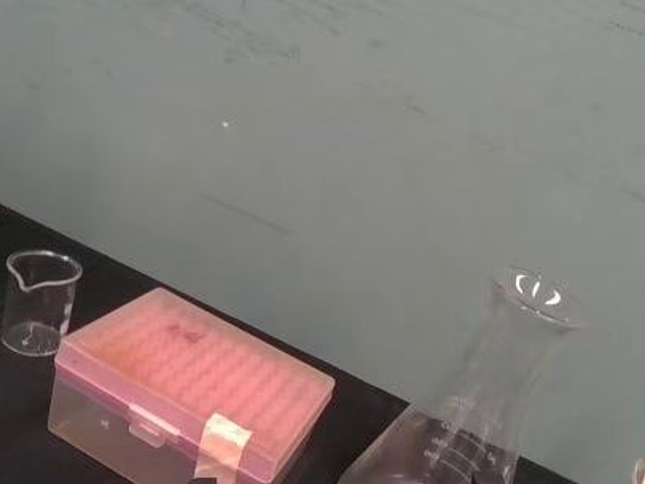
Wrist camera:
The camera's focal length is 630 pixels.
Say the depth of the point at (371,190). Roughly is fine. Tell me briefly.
Approximately 66cm.

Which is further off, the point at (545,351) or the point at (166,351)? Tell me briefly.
It would be the point at (166,351).

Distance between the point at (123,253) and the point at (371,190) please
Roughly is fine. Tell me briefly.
Best guess: 34cm.

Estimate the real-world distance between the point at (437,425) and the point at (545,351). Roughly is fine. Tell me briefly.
Best guess: 6cm.

